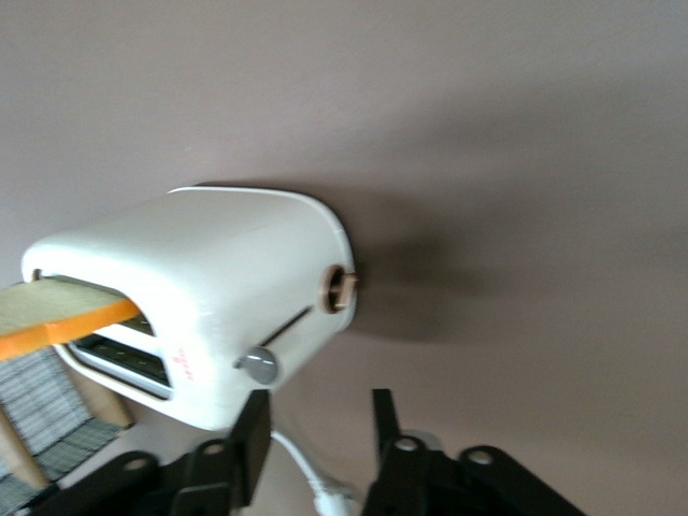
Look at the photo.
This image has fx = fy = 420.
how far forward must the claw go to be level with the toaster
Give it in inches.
3.3 inches in the pointing direction.
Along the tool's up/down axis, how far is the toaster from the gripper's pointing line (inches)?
0.8 inches up.
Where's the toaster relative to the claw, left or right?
Left, no doubt.
